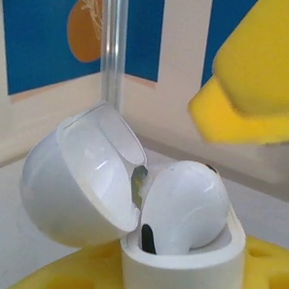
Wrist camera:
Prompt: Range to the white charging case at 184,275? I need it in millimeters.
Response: The white charging case at 184,275 sits about 55 millimeters away.

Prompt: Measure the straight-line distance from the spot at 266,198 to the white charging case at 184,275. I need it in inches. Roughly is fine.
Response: About 27 inches.

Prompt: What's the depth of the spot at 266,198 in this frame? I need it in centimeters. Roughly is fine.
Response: 70 centimeters.

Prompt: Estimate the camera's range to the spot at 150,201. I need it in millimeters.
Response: It's about 66 millimeters away.

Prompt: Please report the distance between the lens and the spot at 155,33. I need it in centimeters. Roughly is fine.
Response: About 83 centimeters from the camera.

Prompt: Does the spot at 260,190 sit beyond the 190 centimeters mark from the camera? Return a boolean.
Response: False

